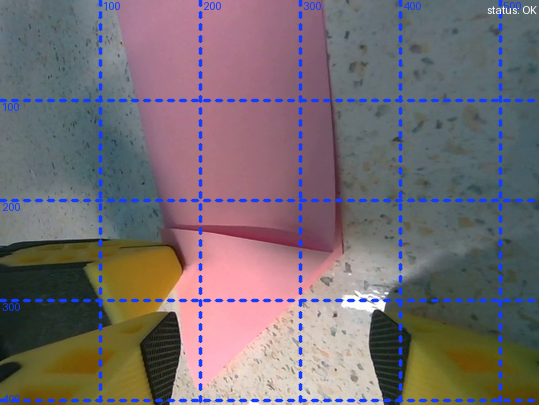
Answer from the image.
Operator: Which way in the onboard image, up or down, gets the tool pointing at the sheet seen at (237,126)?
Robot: up
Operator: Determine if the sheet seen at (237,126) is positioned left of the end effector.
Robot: yep
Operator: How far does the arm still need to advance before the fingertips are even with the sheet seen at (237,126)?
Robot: 1.8 inches
